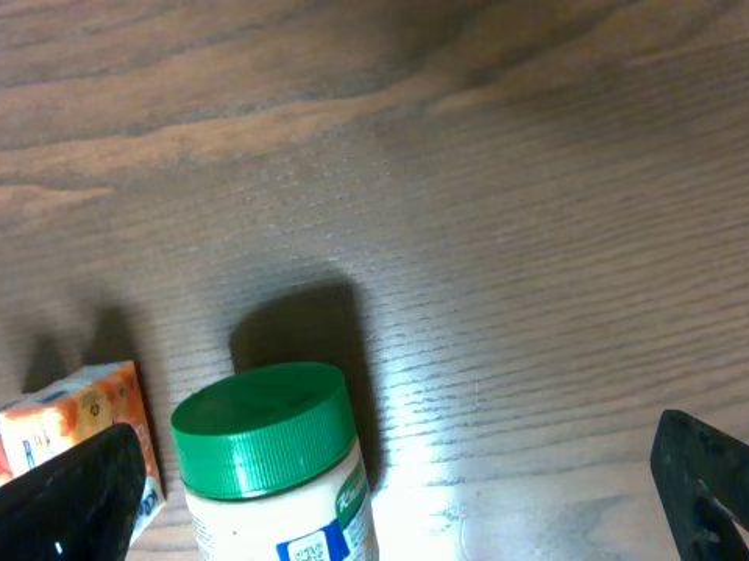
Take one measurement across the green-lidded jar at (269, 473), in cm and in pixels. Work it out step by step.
Actual size ≈ 6.0 cm
Opposite edges: (186, 490), (359, 455)
Size in the image = √((359 − 186)² + (490 − 455)²) = 177 px
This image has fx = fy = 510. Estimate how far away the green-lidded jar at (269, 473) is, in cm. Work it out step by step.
Distance from the camera = focal length × actual size / size in the image = 510 × 6.0 / 177 = 17.3 cm
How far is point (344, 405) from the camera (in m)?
0.181
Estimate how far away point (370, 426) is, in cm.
22.7
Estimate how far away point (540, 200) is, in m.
0.204
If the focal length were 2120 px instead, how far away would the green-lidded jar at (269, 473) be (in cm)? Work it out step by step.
Distance from the camera = focal length × actual size / size in the image = 2120 × 6.0 / 177 = 71.9 cm
